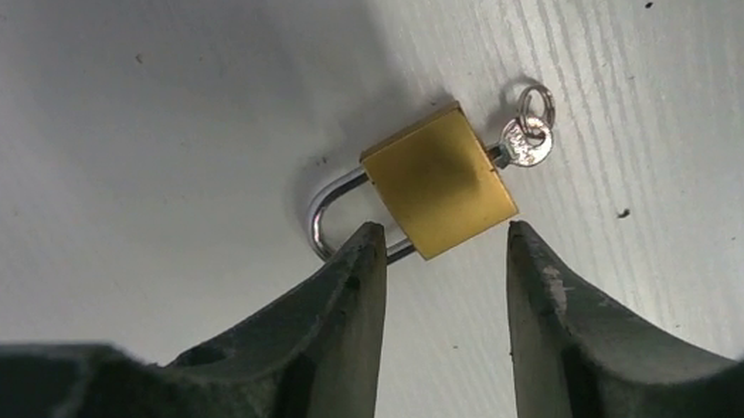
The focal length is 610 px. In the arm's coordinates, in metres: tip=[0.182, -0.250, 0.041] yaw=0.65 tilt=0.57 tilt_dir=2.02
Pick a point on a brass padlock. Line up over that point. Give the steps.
Brass padlock: pixel (428, 169)
Spot straight below the gripper: (435, 201)
Gap right in the picture ≈ -0.002 m
Gap up in the picture ≈ 0.009 m
Picture right, in the arm's axes = (cos(yaw), sin(yaw)) = (cos(0.65), sin(0.65)) = (0.796, 0.605)
Picture up, in the arm's axes = (-sin(yaw), cos(yaw)) = (-0.605, 0.796)
Move = gap right × picture right + gap up × picture up = -0.002 × (0.796, 0.605) + 0.009 × (-0.605, 0.796) = (-0.007, 0.006) m
Goal = tip + move = (0.182, -0.250) + (-0.007, 0.006) = (0.175, -0.244) m
Length of the move = √((-0.007)² + 0.006²) = 0.009 m
Lined up before the move (within 0.02 m)? 0.009 < 0.02, so yes
